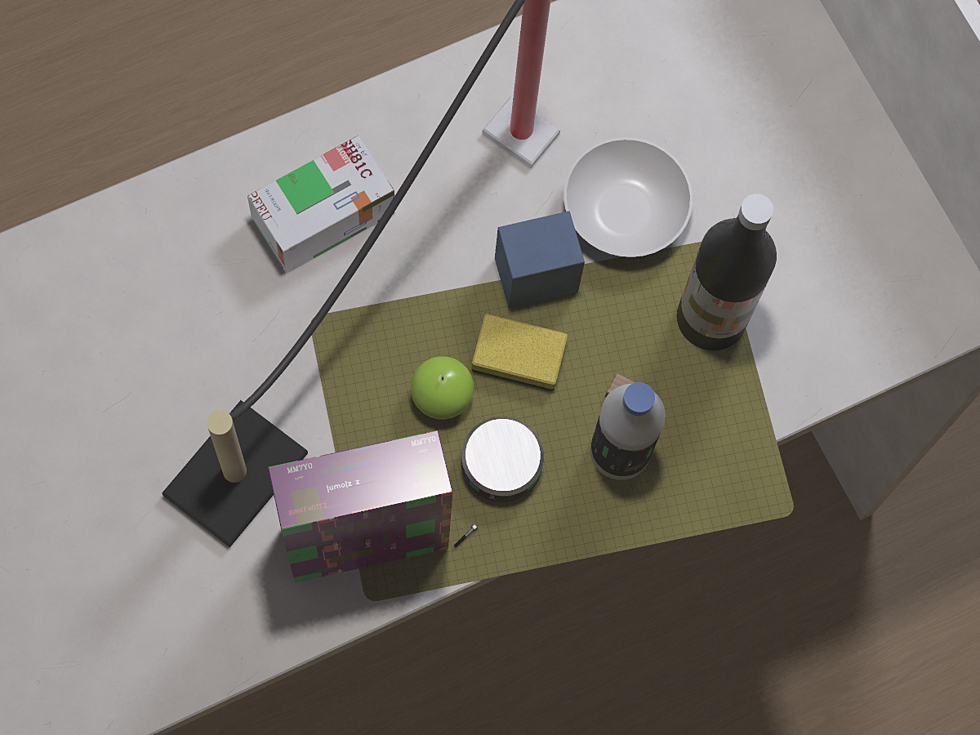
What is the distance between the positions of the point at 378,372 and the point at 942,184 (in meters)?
0.65

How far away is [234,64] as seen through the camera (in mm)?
3145

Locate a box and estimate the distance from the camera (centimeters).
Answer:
(363, 505), 186.2 centimeters

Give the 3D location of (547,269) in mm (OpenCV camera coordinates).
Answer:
(59, -101, 2090)

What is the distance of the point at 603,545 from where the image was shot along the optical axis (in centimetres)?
209.4

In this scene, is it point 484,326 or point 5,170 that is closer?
point 484,326

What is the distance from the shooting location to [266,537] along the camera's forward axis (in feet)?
6.84

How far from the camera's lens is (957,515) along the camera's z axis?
2962mm

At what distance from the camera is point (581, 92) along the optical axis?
2255 mm

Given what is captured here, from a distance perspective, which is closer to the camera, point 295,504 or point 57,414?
point 295,504

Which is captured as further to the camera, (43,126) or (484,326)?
(43,126)

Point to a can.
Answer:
(501,459)

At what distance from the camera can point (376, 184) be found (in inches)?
84.28

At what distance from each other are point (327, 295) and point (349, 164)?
142 millimetres

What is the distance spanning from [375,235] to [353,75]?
1.22 metres

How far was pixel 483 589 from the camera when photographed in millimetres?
2901

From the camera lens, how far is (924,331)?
2.18 meters

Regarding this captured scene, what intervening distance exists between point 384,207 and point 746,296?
41.1cm

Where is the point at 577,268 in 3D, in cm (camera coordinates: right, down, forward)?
(9.1, -10.3, 210.6)
